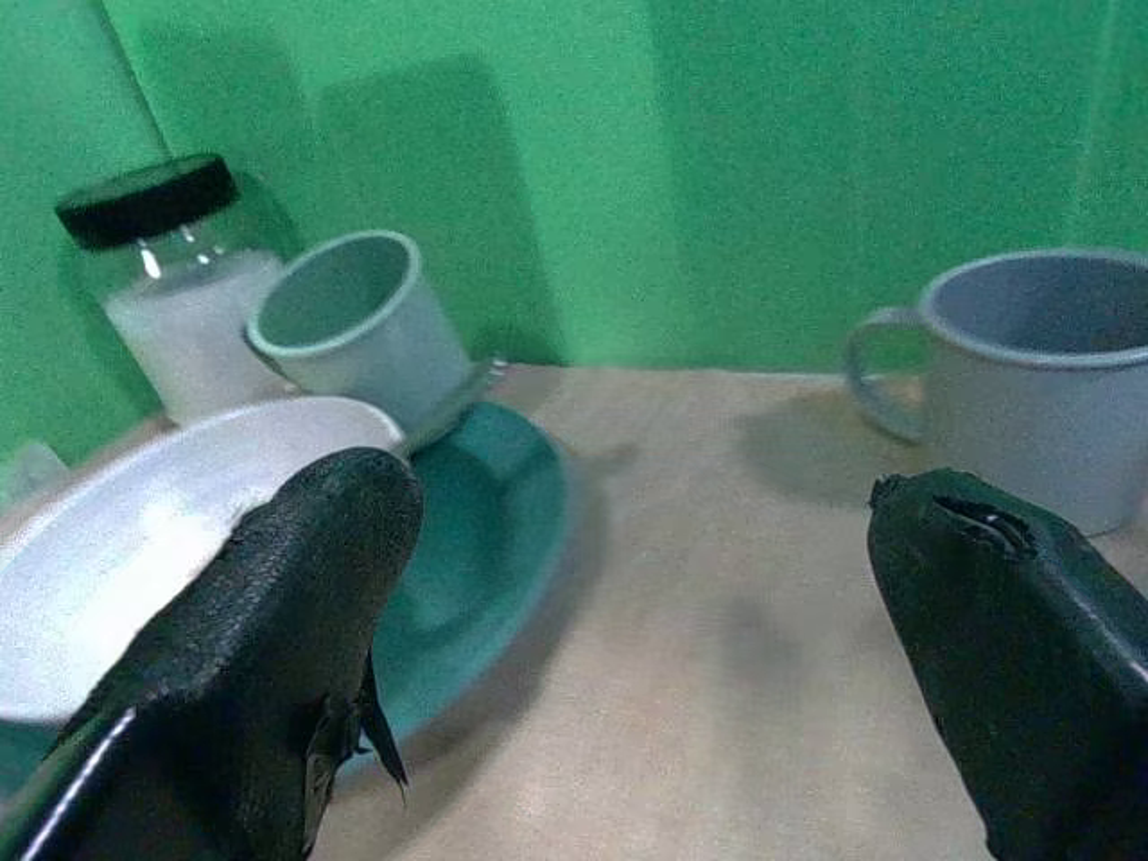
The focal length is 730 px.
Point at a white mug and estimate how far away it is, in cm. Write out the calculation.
Pixel: (365, 327)
Edges: (311, 392), (425, 278)
Apparent size = sqrt((425 - 311)^2 + (392 - 278)^2) = 161 px
Physical size: about 6.8 cm
Distance from the camera = focal length * physical size / apparent size = 730 * 6.8 / 161 = 30.8 cm
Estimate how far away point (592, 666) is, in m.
0.254
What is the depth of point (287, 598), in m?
0.067
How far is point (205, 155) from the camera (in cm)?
43.4
